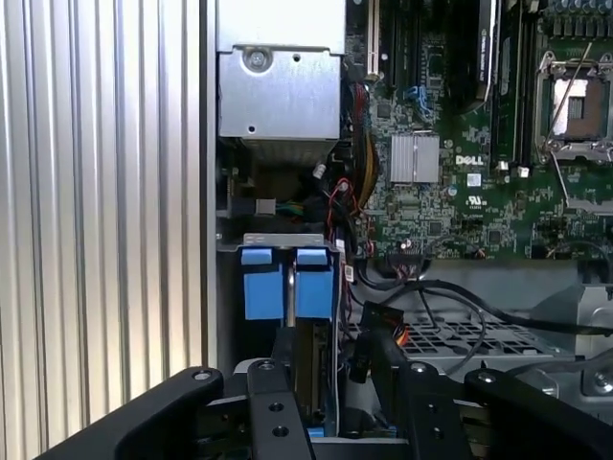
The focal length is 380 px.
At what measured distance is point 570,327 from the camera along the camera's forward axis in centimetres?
28.5

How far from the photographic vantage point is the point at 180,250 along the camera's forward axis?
14.37 inches

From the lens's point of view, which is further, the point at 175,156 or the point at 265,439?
the point at 175,156

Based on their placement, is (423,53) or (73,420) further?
(73,420)

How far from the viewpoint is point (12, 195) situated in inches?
13.82

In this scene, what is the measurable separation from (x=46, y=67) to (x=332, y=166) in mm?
278

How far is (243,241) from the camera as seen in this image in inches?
8.67

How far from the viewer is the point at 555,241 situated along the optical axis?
361 mm

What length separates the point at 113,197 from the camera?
1.170 ft

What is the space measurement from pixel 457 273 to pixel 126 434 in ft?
1.13

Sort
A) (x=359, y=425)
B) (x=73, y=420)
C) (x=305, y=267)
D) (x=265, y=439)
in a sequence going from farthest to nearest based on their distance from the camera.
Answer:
1. (x=73, y=420)
2. (x=359, y=425)
3. (x=305, y=267)
4. (x=265, y=439)

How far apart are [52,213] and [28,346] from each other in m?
0.13

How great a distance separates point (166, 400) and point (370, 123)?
0.784 ft

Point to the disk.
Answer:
(314, 369)

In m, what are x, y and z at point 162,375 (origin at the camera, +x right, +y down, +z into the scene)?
(-0.144, 0.140, 0.374)

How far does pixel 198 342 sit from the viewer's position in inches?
14.67

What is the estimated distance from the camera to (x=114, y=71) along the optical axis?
348 mm

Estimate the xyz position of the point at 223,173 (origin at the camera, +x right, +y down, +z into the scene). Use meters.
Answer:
(-0.050, -0.036, 0.224)
